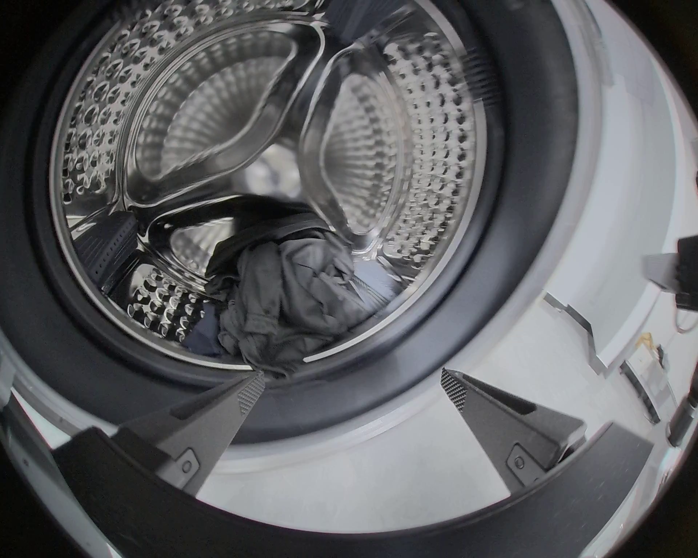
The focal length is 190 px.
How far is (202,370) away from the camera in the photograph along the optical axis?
12.3 centimetres

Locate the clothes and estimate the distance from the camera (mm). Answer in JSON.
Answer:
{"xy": [291, 301], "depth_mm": 181}

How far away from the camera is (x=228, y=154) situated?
200 mm

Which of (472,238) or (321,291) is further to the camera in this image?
(321,291)

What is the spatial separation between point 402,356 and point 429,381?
0.117ft

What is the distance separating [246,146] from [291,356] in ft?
0.886

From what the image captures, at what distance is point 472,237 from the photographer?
13.8cm

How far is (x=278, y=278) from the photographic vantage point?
0.182 metres

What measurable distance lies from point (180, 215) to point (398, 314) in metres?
0.346

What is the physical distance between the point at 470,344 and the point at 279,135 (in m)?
0.325

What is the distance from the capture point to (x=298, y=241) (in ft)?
0.705

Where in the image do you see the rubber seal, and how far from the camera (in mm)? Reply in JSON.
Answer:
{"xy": [450, 320], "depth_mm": 152}

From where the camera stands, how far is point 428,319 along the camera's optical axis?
0.170 meters

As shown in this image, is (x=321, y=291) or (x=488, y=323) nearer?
(x=488, y=323)

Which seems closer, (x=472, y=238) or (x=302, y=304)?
(x=472, y=238)

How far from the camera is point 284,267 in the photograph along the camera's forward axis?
190 millimetres

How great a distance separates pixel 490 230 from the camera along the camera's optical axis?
0.120m

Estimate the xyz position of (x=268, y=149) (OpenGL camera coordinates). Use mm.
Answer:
(-110, 179, -217)

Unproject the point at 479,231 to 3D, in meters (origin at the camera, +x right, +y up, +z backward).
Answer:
(0.106, 0.038, -0.131)
